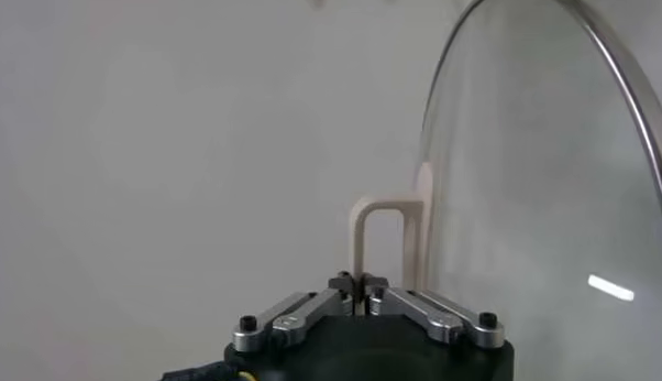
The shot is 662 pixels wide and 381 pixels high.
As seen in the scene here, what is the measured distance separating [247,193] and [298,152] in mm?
112

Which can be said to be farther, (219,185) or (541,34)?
(219,185)

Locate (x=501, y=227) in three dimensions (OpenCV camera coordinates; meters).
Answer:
(0.167, 0.036, 0.347)

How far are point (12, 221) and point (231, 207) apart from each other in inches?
15.50

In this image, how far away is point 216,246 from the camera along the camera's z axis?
642 millimetres

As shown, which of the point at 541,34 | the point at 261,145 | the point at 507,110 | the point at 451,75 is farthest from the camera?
the point at 261,145

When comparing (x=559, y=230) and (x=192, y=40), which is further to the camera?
(x=192, y=40)

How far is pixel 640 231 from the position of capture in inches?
7.21

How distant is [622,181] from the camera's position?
19.6 centimetres

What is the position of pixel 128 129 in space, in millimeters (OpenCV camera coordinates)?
(-337, -101, 603)

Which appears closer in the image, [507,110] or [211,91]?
[507,110]

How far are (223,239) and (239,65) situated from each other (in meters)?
0.29

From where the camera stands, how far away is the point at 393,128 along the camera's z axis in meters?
0.57

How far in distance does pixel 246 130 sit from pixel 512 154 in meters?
0.41

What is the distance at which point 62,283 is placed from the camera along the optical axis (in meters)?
0.67

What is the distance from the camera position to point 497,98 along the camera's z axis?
37.4 cm

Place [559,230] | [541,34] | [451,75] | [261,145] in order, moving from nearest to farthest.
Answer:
[559,230] < [541,34] < [451,75] < [261,145]

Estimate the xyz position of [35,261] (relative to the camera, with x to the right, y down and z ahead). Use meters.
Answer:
(-0.539, 0.129, 0.660)

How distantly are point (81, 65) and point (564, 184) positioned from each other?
68.3cm

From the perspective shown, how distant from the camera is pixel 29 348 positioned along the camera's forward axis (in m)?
0.70

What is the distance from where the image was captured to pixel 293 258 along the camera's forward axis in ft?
2.10

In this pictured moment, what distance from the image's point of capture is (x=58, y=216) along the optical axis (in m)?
0.64

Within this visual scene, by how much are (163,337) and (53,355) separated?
22.5 cm
